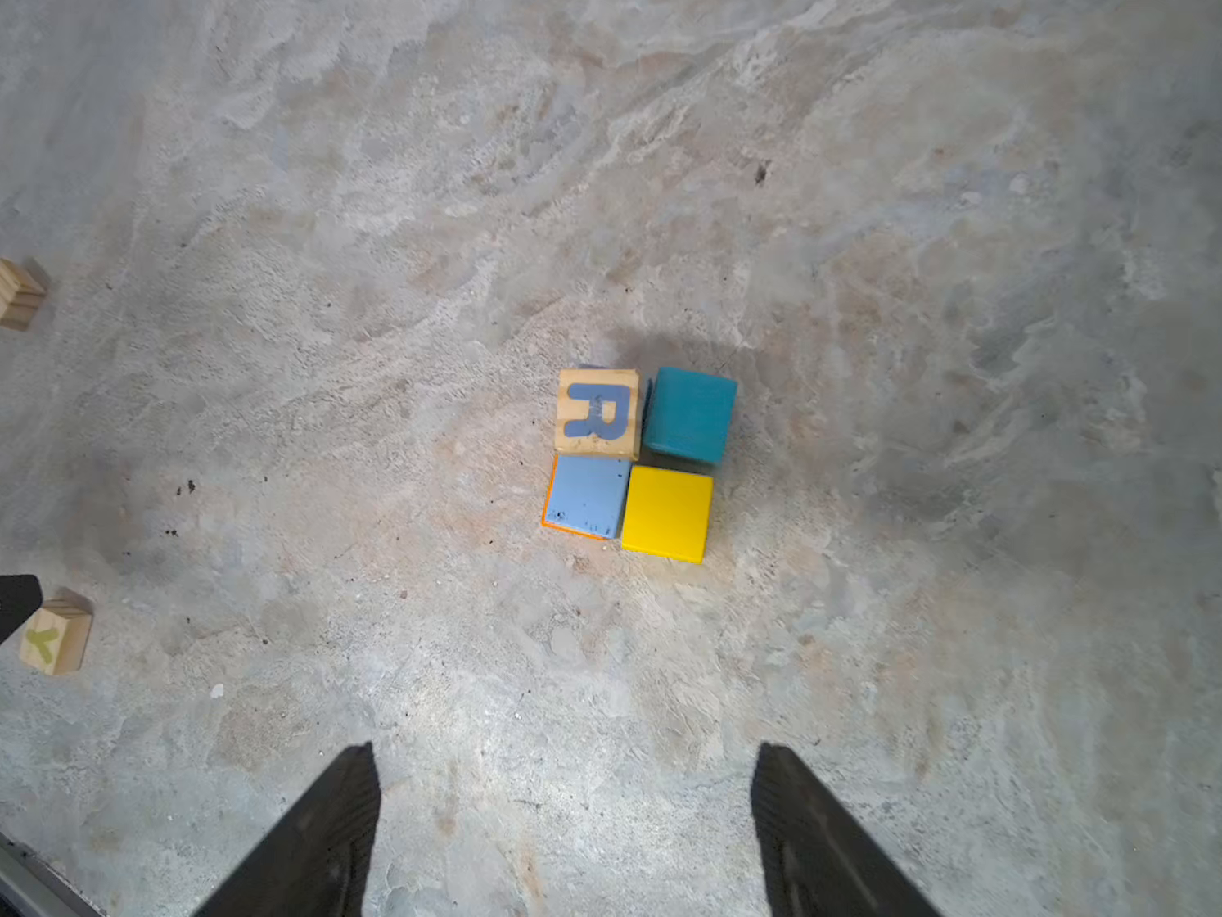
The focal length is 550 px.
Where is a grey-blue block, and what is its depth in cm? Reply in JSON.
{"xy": [684, 417], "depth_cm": 20.7}
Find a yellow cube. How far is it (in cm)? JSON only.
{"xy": [663, 522], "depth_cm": 20.5}
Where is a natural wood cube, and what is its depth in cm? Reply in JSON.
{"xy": [57, 628], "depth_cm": 30.1}
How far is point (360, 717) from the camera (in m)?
0.263
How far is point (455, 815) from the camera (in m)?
0.246
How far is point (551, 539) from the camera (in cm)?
24.6
